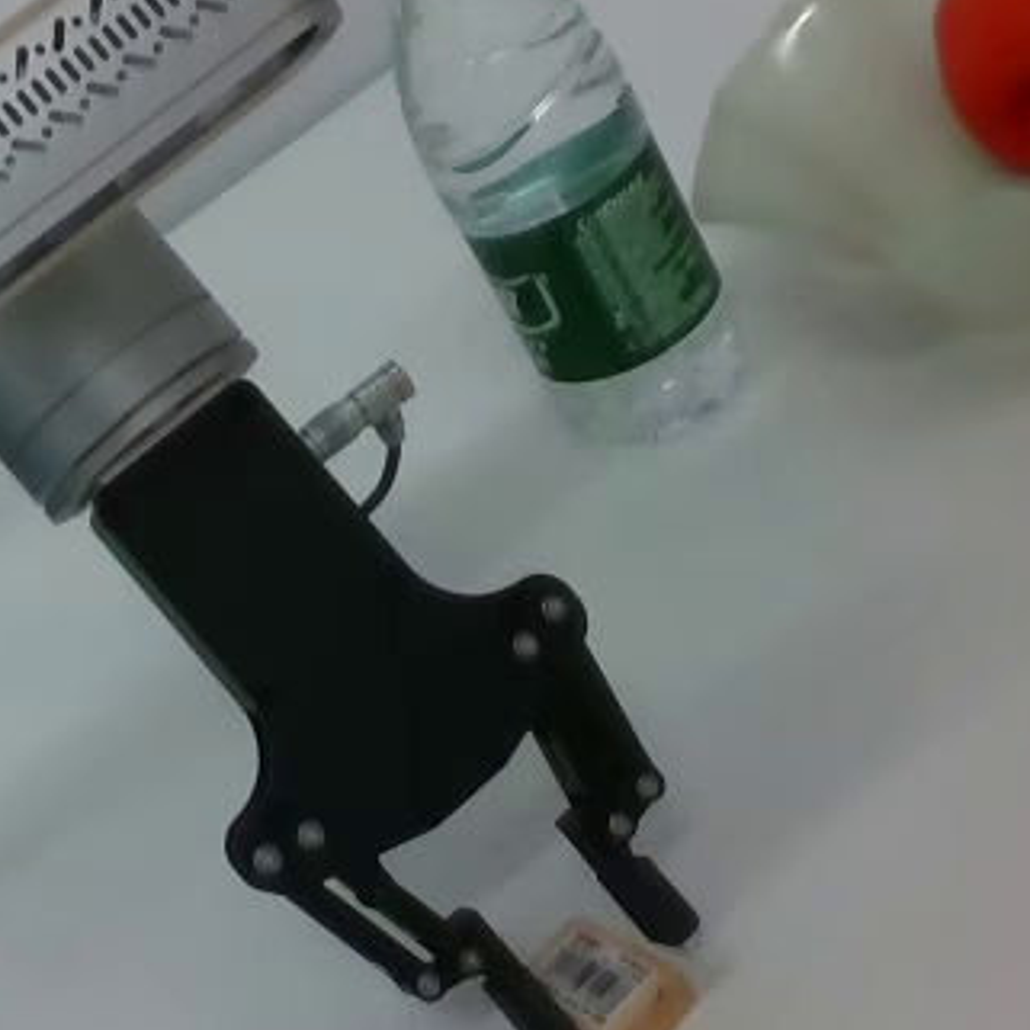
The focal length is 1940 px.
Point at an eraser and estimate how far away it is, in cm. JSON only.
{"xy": [633, 989], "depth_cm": 40.3}
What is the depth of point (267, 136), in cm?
96.1
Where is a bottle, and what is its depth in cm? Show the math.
Location: (569, 168)
Edges: (434, 190), (632, 91)
Span in the image = sqrt((632 - 434)^2 + (190 - 91)^2) = 221 px
True span ≈ 6.0 cm
Depth = focal length * true span / span in the image = 1940 * 6.0 / 221 = 52.7 cm
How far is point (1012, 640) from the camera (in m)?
0.44
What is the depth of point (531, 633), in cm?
39.0
